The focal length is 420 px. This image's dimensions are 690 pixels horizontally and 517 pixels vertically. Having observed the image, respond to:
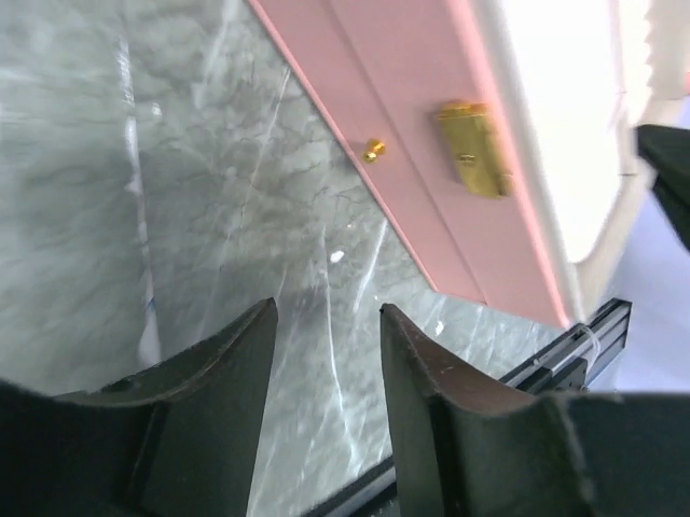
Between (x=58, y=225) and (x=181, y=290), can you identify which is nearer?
(x=58, y=225)

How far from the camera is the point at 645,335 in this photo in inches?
23.53

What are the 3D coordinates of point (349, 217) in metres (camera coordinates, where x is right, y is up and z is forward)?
(0.003, 0.021, 0.199)

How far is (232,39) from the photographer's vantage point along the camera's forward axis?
14.4cm

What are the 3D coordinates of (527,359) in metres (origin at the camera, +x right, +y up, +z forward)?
(0.171, -0.091, 0.390)

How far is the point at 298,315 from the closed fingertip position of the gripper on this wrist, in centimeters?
4.2

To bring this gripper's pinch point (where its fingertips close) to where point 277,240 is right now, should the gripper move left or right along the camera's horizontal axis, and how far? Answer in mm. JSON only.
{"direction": "left", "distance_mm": 21}

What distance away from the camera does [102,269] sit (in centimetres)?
13.1

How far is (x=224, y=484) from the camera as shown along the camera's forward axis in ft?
0.303

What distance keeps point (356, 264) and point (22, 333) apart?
13.3cm

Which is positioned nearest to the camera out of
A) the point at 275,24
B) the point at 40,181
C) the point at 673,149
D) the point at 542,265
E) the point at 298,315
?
the point at 40,181

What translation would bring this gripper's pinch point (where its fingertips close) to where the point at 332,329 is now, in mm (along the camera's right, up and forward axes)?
(1, -15, 56)

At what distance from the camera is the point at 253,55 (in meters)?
0.151

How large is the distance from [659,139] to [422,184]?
0.160m

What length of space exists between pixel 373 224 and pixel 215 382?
13.9cm

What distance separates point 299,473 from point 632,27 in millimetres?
281

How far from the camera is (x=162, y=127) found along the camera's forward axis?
0.442 feet

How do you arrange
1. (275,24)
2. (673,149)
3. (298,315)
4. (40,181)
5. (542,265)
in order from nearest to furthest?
1. (40,181)
2. (275,24)
3. (542,265)
4. (298,315)
5. (673,149)

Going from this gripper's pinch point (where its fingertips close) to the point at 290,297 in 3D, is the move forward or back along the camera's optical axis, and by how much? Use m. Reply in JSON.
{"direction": "forward", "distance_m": 0.034}

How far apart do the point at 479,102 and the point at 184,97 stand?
0.093 meters

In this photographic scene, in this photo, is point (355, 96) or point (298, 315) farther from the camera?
point (298, 315)

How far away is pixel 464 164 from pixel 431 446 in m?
0.100

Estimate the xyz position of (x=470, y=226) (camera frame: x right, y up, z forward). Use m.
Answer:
(0.052, 0.014, 0.174)

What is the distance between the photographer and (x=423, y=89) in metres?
0.127

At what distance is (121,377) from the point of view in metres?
0.141

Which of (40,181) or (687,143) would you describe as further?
(687,143)

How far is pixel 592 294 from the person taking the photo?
201 mm
